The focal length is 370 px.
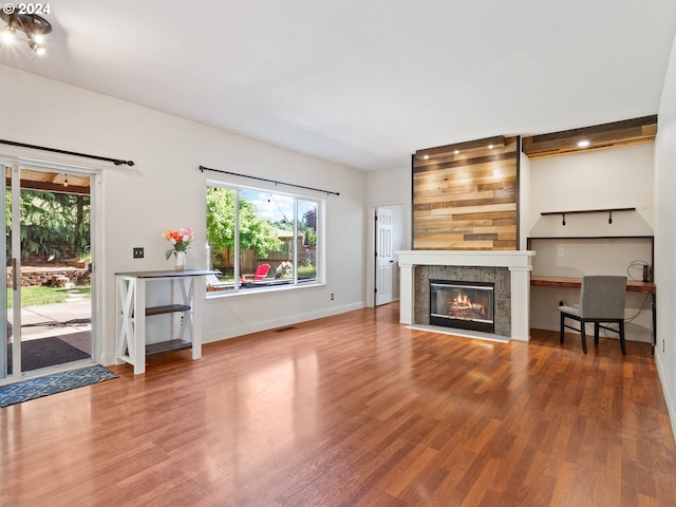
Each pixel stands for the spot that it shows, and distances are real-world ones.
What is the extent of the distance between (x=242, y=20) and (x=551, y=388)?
3.76 metres

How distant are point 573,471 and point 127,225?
428 centimetres

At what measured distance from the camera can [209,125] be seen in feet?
15.2

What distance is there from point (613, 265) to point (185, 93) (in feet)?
18.7

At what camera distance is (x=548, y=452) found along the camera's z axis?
2.17 meters

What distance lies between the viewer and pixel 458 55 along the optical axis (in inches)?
113

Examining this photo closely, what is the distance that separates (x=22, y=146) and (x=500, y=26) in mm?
4005

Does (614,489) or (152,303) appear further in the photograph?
(152,303)

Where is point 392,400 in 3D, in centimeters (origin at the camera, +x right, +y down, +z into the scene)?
(43, 117, 290)

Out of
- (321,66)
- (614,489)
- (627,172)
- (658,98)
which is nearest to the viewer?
(614,489)

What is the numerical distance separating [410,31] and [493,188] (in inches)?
123

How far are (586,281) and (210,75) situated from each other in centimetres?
451

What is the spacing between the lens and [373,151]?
579 cm

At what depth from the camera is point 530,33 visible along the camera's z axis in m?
2.57

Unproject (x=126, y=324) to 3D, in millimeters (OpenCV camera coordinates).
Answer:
(-2127, 716, 3674)

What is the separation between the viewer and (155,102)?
12.9 ft

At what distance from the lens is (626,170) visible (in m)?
4.86

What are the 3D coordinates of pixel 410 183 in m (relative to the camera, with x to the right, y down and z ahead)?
(1.36, -1.32, 6.85)

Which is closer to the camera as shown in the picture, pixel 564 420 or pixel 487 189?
pixel 564 420

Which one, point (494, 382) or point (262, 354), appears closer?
point (494, 382)

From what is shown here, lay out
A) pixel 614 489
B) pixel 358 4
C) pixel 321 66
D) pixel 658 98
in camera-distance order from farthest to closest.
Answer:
pixel 658 98 → pixel 321 66 → pixel 358 4 → pixel 614 489

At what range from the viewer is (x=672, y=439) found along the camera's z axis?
2.30 meters

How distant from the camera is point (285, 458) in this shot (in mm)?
2104
